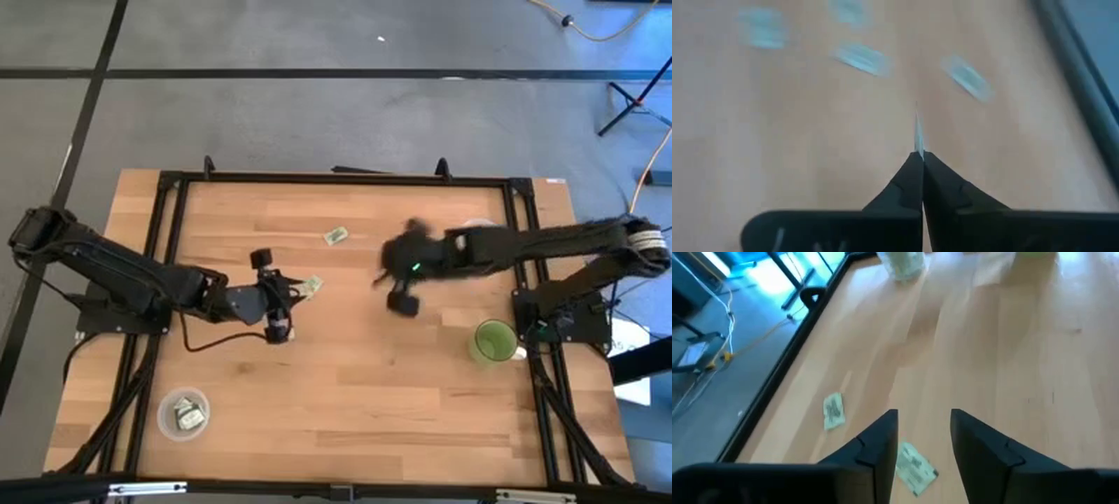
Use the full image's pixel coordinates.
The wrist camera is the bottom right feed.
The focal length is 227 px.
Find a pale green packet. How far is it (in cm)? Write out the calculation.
Position in the image: (915, 469)
Opposite edges: (900, 479), (923, 456)
Size in pixels = sqrt((923 - 900)^2 + (479 - 456)^2) = 33 px
Real size ≈ 3.6 cm
Depth = focal length * real size / size in pixels = 227 * 3.6 / 33 = 24.8 cm
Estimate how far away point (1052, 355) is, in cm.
27.5
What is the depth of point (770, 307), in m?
2.980
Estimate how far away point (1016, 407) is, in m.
0.255
